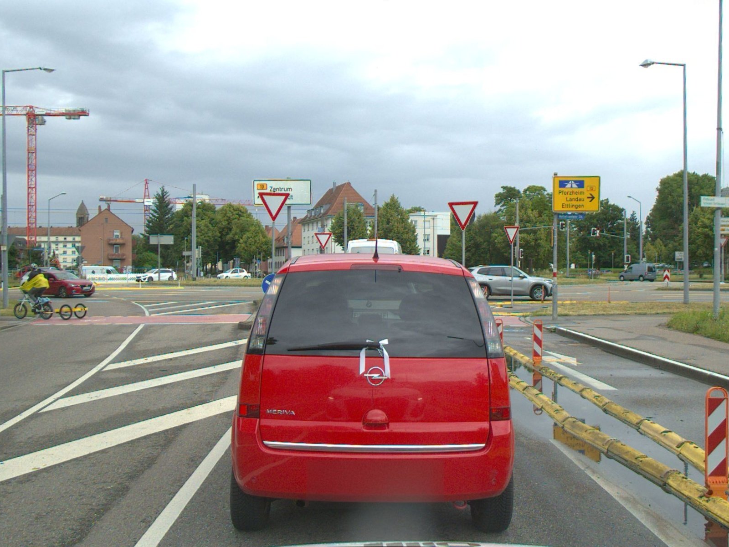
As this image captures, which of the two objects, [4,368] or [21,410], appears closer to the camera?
[21,410]

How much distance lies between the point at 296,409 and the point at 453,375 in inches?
33.6

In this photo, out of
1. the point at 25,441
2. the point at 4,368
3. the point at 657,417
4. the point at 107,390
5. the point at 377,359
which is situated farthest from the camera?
the point at 4,368

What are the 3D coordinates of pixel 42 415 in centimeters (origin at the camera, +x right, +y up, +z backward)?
(-358, -150, -830)

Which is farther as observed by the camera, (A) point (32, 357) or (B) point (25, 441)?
(A) point (32, 357)

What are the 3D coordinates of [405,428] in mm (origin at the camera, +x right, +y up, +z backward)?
(218, -784, -3901)

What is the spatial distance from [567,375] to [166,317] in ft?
58.4

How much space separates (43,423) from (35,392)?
7.97 feet

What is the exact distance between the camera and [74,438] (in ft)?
22.8

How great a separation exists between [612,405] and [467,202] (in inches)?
444

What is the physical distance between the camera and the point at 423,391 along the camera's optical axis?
12.8 ft

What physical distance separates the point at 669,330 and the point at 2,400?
1447 centimetres

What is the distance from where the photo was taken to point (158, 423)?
7520 mm

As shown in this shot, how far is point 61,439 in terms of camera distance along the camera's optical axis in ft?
22.7

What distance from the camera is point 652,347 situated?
14.3 metres

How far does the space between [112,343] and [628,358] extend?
11.0 m

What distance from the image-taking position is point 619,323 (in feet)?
68.4

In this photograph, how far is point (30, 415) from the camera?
325 inches

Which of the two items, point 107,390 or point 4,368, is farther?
point 4,368

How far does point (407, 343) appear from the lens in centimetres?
388

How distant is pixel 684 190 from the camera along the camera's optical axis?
98.8 feet

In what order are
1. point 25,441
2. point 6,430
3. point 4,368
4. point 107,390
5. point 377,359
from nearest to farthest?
1. point 377,359
2. point 25,441
3. point 6,430
4. point 107,390
5. point 4,368

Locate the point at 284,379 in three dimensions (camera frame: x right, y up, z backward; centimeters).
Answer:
(-42, -54, -393)
